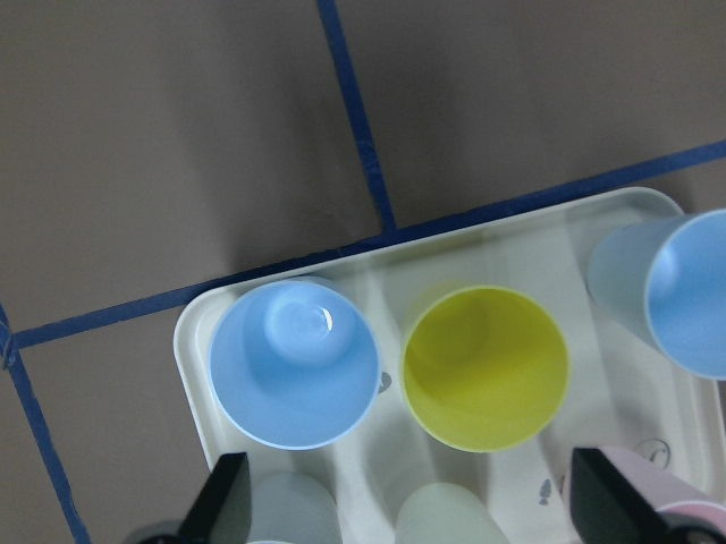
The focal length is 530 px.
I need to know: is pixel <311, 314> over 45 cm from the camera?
No
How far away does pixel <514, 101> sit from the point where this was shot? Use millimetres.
303 mm
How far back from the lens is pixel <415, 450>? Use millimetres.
320 mm
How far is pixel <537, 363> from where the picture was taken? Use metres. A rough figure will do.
0.25 m
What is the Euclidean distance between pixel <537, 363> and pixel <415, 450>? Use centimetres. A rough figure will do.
11 cm
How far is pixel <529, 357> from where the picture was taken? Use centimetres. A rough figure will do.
25 cm
